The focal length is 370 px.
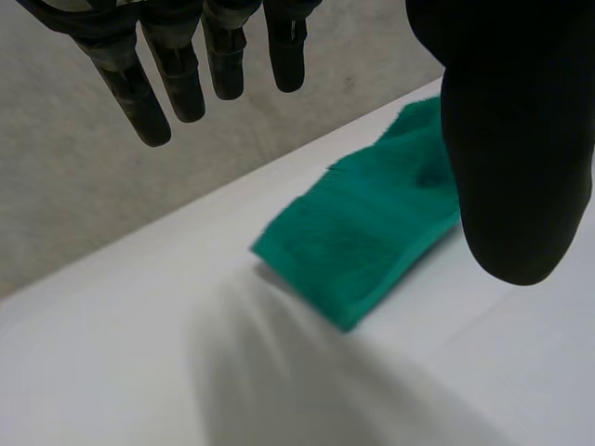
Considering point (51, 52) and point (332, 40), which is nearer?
point (51, 52)

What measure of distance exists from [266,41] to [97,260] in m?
0.46

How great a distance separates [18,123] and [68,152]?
0.07 metres

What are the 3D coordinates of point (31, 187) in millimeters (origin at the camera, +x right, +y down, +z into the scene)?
(-404, -59, 546)

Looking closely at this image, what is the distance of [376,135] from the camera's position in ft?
2.01

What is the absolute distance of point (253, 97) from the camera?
25.48 inches

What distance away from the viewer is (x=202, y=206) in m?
0.61

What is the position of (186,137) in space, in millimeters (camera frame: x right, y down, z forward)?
(-190, -152, 619)

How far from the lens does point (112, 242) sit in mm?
610

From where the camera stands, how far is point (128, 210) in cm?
61.1

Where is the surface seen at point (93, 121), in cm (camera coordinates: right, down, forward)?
(-31.5, -16.2, 55.7)

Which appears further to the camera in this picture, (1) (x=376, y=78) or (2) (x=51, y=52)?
(1) (x=376, y=78)

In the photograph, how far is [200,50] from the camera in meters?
0.59

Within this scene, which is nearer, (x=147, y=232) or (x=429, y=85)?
(x=147, y=232)

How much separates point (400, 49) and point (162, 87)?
1.558 ft

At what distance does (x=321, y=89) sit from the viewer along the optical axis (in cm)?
69.5

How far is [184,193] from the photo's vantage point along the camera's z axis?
0.64 meters

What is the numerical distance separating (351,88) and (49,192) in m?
0.56

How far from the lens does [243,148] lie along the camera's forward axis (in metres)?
0.66

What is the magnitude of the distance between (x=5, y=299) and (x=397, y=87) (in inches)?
31.21

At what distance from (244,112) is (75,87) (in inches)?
10.19
